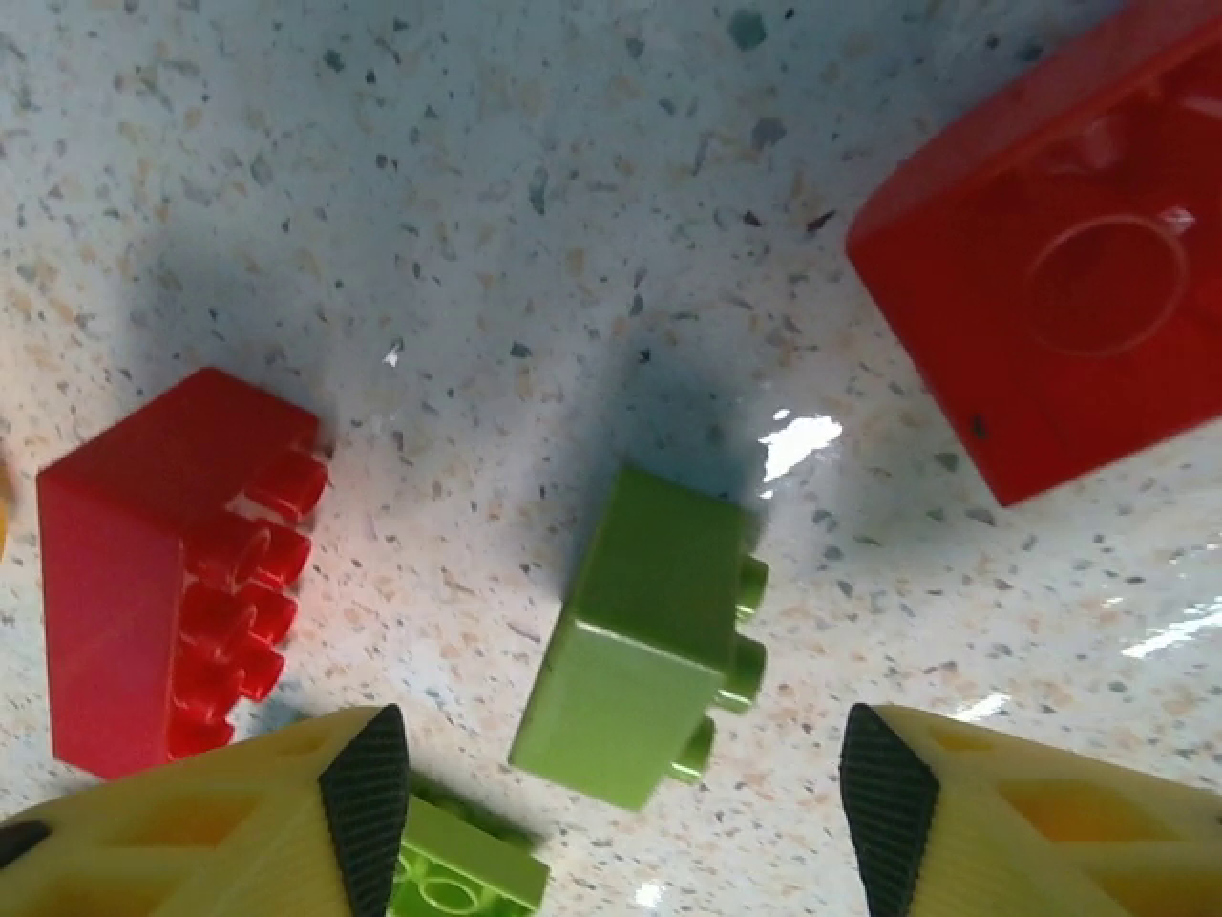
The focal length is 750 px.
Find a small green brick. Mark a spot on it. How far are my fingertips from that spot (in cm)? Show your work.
Where the fingertips would meet: at (624, 743), depth ≈ 9.3 cm
Small green brick: at (646, 650), depth ≈ 8.2 cm
Forward = object depth − fingertip depth = 8.2 − 9.3 = -1.1 cm
Right of the fingertips ≈ 0.2 cm
Down from the fingertips ≈ -1.4 cm
Straight-line distance = √(forward² + right² + down²) = √((-1.1)² + 0.2² + (-1.4)²) = 1.8 cm
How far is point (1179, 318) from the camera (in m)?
0.06
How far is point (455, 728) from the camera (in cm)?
14.7
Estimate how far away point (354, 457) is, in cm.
11.6
